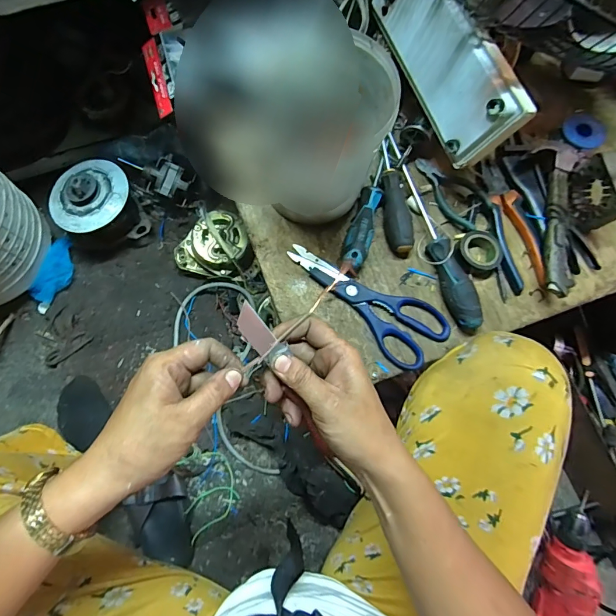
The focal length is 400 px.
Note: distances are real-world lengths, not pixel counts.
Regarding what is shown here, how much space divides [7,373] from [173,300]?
34.4cm

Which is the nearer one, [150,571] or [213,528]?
[150,571]

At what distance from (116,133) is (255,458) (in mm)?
712

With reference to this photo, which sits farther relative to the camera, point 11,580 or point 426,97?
point 426,97

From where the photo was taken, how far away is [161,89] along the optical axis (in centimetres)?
52.9

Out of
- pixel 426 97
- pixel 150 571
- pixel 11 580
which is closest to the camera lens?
pixel 11 580

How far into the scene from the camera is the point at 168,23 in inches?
20.18

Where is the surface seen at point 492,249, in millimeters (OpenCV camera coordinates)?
(227, -76, 524)

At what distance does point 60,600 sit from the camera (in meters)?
0.322

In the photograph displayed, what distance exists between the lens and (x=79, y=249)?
771 mm

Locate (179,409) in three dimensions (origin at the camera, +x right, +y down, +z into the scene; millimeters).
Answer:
(-87, 67, 265)

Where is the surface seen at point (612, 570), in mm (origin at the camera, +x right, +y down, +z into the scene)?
(511, 441, 778)

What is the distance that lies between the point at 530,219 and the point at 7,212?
2.539ft

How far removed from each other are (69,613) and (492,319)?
20.26 inches

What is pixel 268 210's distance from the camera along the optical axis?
1.685ft

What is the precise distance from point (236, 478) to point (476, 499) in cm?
45.0

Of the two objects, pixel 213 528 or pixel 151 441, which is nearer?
pixel 151 441

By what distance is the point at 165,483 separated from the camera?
0.683 metres

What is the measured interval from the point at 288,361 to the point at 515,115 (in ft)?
1.125

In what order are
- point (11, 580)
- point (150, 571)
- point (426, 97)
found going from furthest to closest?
1. point (426, 97)
2. point (150, 571)
3. point (11, 580)

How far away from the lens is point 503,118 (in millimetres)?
422

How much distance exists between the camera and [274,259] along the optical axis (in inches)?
19.73

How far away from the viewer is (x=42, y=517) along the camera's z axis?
0.760 feet
